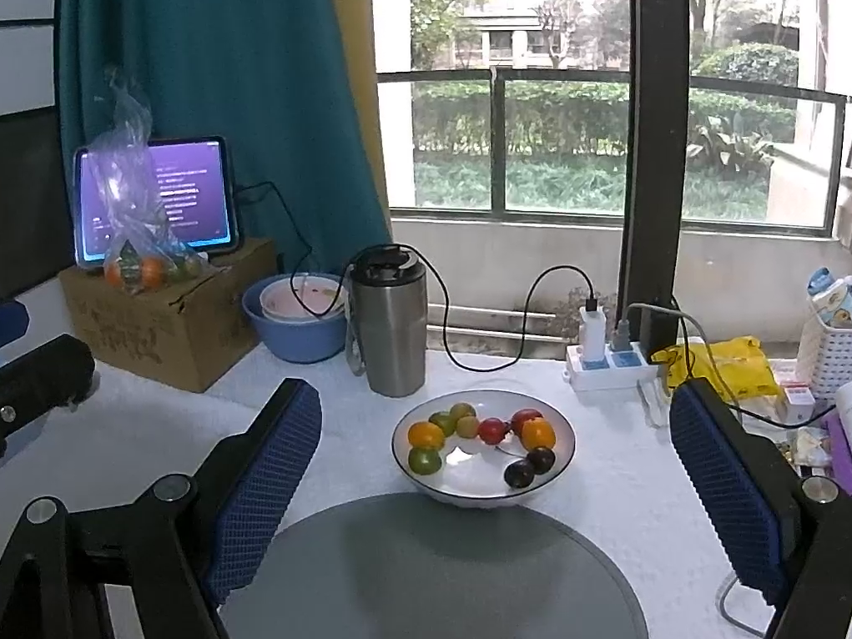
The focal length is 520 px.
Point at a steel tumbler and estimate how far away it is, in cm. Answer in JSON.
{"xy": [390, 323], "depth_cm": 55.9}
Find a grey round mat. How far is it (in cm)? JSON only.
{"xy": [436, 623], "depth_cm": 29.7}
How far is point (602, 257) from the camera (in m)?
2.114
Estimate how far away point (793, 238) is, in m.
1.982
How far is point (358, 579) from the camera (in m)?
0.333
